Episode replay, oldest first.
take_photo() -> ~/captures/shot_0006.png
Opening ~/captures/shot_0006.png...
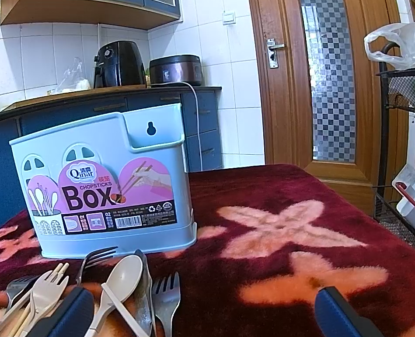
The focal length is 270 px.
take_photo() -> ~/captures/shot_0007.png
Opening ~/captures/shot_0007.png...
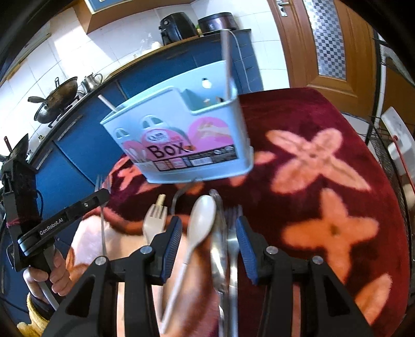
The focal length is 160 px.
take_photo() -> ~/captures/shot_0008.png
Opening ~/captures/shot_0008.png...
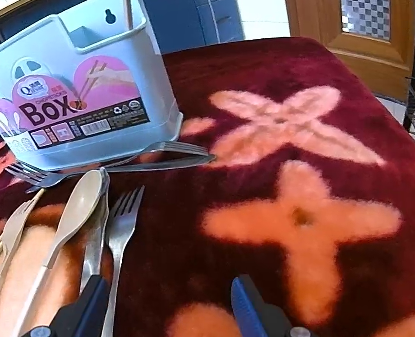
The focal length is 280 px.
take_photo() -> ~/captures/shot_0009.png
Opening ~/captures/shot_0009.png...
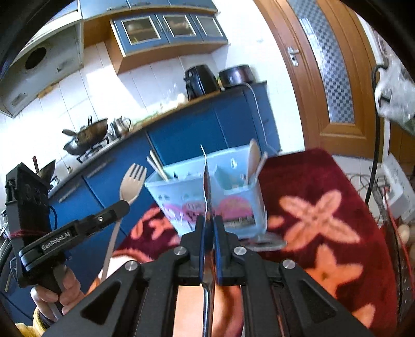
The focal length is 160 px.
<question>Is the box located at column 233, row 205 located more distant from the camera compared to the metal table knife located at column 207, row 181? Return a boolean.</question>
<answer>True</answer>
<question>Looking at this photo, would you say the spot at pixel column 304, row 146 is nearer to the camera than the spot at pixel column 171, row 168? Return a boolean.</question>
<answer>False</answer>
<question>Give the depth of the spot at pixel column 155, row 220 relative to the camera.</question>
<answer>About 415 mm</answer>
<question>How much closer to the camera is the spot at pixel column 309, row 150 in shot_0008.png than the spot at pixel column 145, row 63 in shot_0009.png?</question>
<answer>798 mm</answer>
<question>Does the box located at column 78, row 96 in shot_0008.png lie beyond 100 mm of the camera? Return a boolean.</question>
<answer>True</answer>
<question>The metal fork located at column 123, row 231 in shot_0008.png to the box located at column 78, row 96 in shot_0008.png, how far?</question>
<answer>About 121 mm</answer>
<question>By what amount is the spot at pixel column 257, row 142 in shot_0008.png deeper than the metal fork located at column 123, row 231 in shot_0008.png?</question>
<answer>About 59 mm</answer>
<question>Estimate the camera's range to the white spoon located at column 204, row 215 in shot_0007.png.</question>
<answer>About 171 mm</answer>
